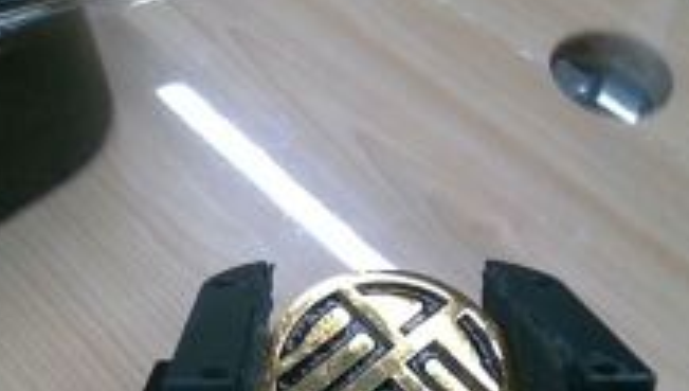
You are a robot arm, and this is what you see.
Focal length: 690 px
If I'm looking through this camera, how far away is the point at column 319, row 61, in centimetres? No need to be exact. ~29 cm
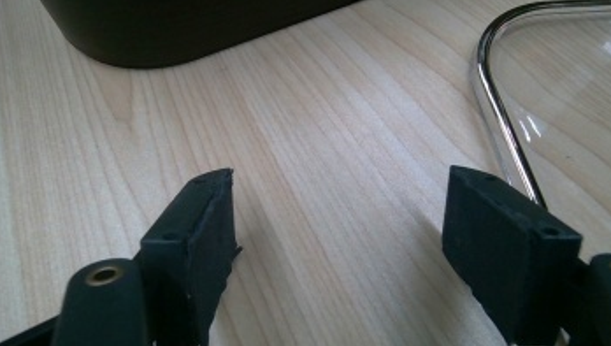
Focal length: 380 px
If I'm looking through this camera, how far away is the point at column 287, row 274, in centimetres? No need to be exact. ~10 cm
